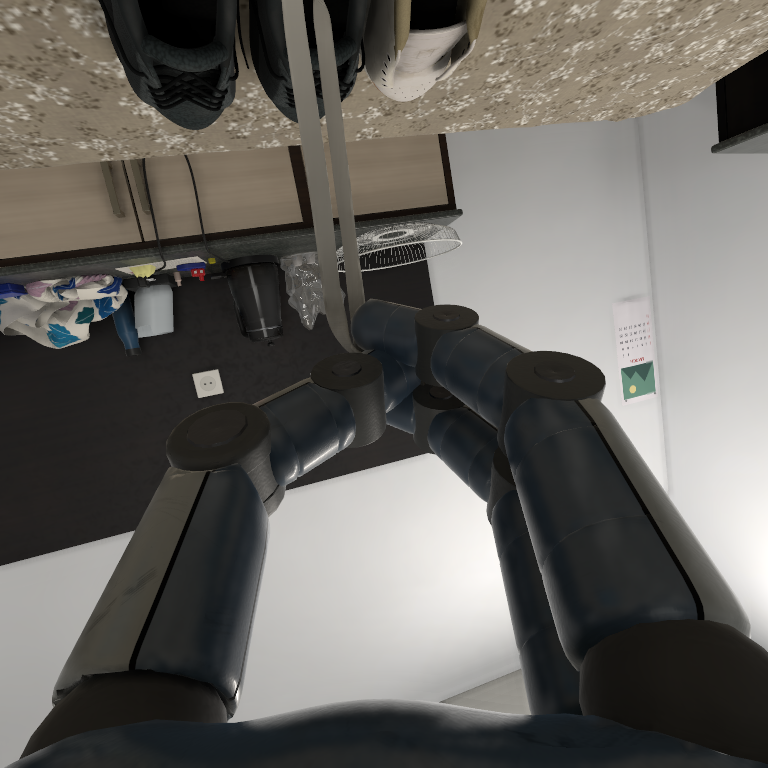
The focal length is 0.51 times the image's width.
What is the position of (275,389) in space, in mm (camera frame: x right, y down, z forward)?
(-385, 20, 1452)

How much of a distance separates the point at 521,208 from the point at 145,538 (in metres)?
1.816

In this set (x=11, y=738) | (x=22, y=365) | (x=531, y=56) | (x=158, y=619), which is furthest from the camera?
(x=11, y=738)

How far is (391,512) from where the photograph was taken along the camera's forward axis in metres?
1.621

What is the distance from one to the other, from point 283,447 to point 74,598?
5.873 feet

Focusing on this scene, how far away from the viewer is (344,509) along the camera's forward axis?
5.161ft

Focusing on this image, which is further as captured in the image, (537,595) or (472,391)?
(472,391)

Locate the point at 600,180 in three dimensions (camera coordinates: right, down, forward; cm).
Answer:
(89.8, -84.4, 169.6)

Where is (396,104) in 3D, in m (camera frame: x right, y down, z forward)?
(0.018, -0.413, 0.605)

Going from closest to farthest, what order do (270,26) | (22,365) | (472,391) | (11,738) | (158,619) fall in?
(158,619) < (472,391) < (270,26) < (22,365) < (11,738)

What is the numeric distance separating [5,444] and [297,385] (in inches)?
65.25

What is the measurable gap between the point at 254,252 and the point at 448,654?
176.3 cm

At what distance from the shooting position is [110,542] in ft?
4.545

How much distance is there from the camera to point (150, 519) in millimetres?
65

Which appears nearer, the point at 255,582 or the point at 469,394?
the point at 255,582

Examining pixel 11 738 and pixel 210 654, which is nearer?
pixel 210 654

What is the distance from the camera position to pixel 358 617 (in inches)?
64.29

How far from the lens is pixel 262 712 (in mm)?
1576

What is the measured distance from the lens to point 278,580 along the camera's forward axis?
153.9cm

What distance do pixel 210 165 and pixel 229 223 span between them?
14.5 centimetres

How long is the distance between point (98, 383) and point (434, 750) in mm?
1583

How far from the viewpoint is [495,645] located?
180.5cm

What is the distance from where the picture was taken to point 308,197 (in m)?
1.103
